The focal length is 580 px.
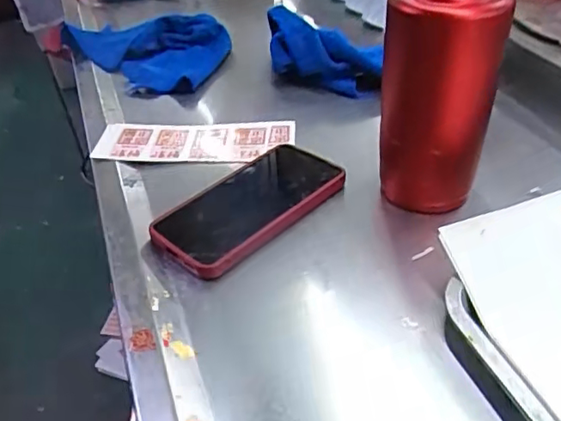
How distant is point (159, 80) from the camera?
0.727m

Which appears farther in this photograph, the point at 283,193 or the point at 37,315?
the point at 37,315

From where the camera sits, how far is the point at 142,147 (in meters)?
0.592

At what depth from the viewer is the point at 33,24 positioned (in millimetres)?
2054

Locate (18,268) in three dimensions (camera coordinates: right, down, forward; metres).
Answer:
(-0.713, 0.158, 1.550)

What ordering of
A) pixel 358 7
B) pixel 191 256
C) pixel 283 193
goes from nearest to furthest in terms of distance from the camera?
pixel 191 256 < pixel 283 193 < pixel 358 7

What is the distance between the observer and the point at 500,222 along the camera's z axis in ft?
1.398

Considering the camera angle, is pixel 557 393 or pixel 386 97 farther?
pixel 386 97

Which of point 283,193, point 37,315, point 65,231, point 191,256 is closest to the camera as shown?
point 191,256

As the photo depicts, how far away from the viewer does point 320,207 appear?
49.1cm

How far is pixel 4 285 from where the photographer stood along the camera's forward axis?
1.518 meters

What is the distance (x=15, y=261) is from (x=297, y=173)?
4.255 feet

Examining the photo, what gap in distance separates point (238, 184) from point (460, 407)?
25.8 centimetres

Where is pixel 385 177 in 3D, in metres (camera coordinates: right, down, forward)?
(0.087, -0.028, 0.496)

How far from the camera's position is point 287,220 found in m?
0.475

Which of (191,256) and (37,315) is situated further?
(37,315)

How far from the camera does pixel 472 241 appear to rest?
0.417 metres

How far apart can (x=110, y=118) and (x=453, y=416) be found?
0.498m

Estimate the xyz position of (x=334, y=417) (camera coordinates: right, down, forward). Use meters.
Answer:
(0.031, 0.121, 0.344)

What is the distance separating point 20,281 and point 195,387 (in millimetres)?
1328

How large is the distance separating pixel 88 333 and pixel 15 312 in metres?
0.265

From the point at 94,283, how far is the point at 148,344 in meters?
1.115

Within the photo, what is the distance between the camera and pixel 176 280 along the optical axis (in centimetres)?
44.0
